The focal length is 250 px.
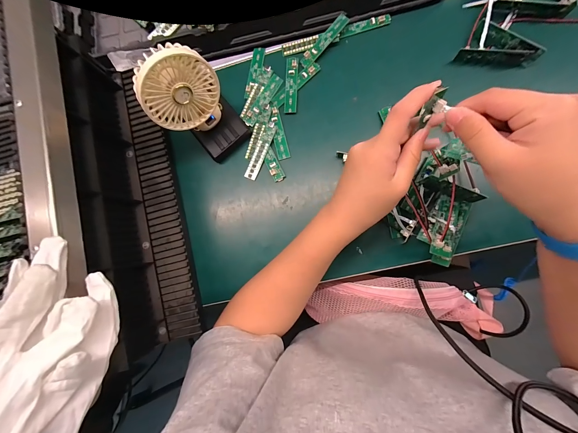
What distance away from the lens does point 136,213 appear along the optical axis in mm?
356

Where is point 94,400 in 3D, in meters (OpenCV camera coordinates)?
(-0.153, 0.145, 0.197)

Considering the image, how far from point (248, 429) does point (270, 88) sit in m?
0.39

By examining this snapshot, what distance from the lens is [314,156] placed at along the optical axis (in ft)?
1.17

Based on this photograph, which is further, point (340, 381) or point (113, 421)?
point (113, 421)

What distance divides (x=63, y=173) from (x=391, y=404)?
350 mm

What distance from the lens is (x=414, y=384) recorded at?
23.2 centimetres

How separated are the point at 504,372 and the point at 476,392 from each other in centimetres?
6.5

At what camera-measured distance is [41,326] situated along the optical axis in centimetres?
18.4

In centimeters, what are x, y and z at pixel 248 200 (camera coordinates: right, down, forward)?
(-5.9, -2.3, 36.4)

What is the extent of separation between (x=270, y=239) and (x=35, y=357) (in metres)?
0.24

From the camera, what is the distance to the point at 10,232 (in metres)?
0.23

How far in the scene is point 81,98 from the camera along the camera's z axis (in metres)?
0.30

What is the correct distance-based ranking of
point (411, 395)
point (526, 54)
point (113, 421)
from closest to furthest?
point (411, 395) → point (526, 54) → point (113, 421)

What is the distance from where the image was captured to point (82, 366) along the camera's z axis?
0.563ft

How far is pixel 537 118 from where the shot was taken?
15.5 centimetres

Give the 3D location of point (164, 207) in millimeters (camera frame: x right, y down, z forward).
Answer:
(-176, -12, 355)

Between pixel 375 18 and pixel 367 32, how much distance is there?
0.057 ft

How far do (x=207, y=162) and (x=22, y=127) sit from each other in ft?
0.64

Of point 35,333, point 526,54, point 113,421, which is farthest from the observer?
point 113,421

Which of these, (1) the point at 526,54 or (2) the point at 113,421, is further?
(2) the point at 113,421

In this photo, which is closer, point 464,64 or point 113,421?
point 464,64

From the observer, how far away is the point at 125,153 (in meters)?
0.36
